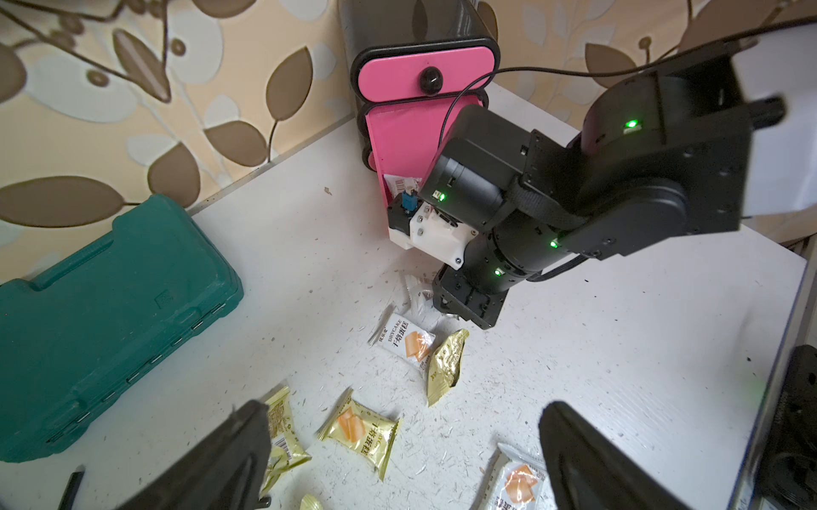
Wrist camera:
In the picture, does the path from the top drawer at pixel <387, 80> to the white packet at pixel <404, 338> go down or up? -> down
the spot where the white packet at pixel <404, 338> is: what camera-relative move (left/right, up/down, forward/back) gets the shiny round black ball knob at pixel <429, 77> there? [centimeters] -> left 3.1cm; down 30.1cm; back 1.5cm
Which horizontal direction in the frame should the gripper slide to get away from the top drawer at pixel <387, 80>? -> right
